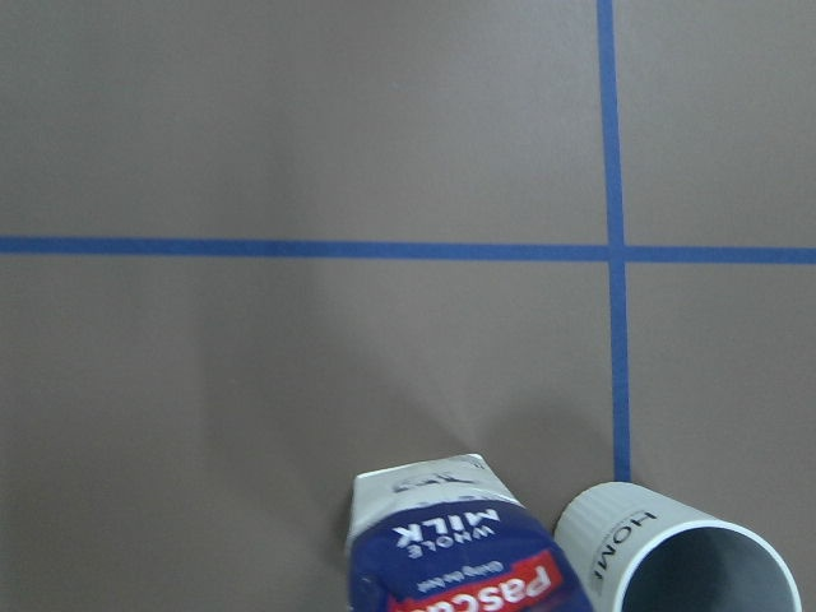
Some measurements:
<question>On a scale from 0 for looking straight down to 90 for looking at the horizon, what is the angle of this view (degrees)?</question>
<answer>5°</answer>
